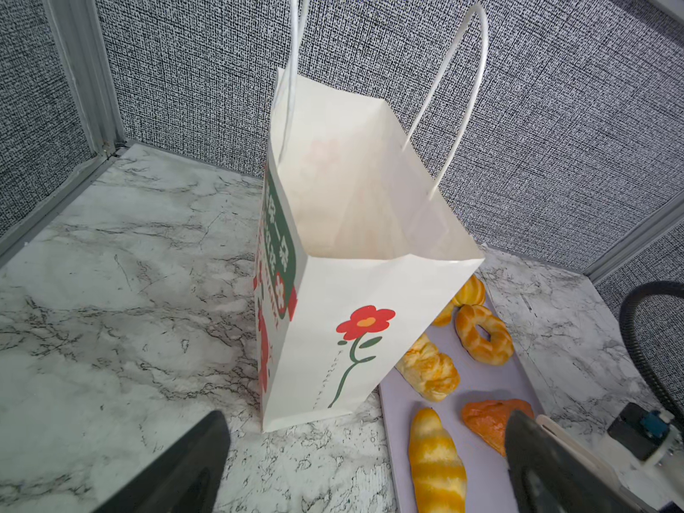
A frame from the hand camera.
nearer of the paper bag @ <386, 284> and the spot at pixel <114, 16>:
paper bag @ <386, 284>
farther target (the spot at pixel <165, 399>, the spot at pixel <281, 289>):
spot at pixel <165, 399>
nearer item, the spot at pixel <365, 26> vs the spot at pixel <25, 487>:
spot at pixel <25, 487>
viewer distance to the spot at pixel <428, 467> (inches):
11.3
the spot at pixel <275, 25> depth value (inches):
17.8
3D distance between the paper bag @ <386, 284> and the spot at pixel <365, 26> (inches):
17.9
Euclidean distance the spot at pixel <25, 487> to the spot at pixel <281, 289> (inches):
10.7
